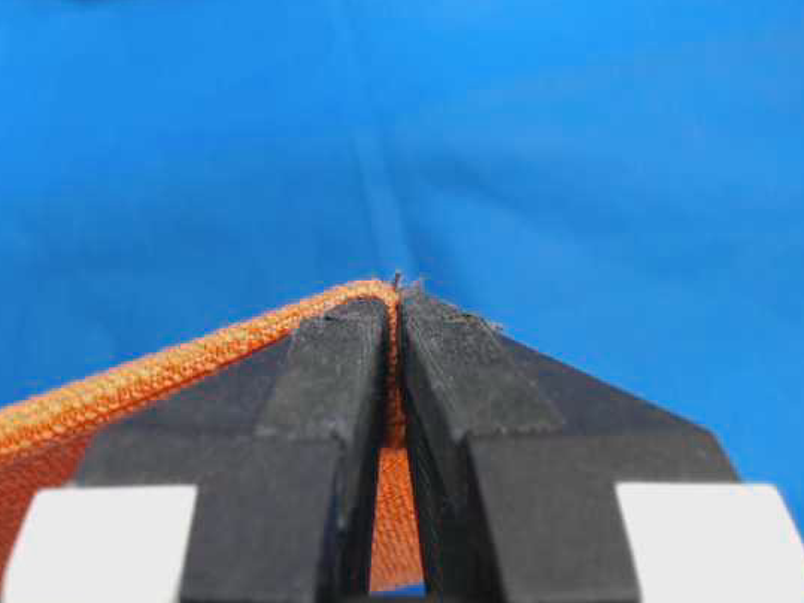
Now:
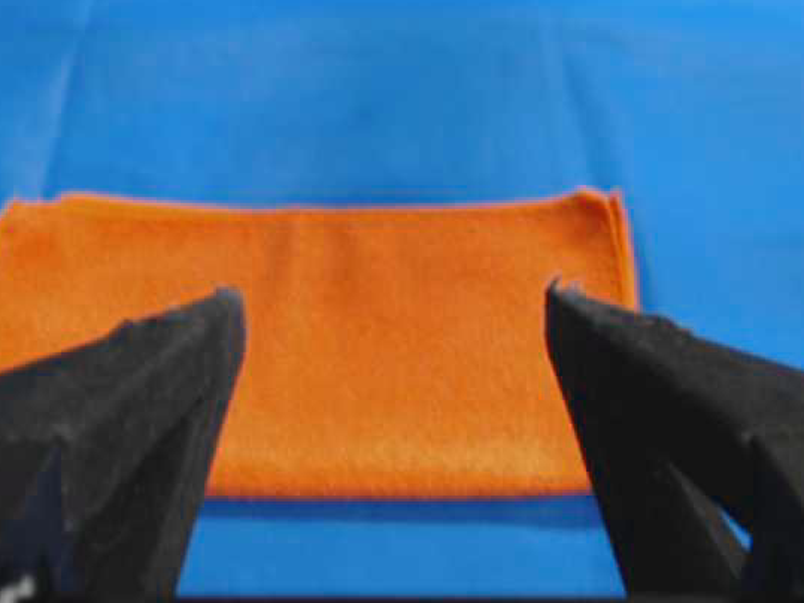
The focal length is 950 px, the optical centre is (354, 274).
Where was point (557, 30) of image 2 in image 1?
[370, 173]
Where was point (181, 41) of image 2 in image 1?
out of view
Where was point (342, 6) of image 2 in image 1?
[65, 182]
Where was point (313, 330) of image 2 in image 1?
out of view
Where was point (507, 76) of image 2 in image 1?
[310, 272]
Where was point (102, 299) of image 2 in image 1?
out of view
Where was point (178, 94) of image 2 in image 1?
out of view
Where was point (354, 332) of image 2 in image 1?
out of view
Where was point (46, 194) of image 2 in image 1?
out of view
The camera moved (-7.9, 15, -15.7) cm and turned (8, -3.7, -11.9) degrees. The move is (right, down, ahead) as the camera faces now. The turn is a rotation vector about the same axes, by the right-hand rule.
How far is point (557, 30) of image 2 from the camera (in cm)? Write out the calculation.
In image 1: (370, 173)
Lens distortion: small
With the camera's turn undone = (370, 173) rotated by (-8, 3.7, 11.9) degrees = (438, 317)
Shift in y = 317 - 30 = 287 px
Pixels from centre = 317 - 274 = 43 px
Depth = (focal length * move down - pixels from centre * move ahead) / shift = (950 * 15 - 43 * (-15.7)) / 287 = (14250 - (-675.1)) / 287 = 14925.1 / 287 = 52.0 cm
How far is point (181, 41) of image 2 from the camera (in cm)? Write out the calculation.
In image 1: out of view, so can't triangulate
Depth ≈ 53.5 cm
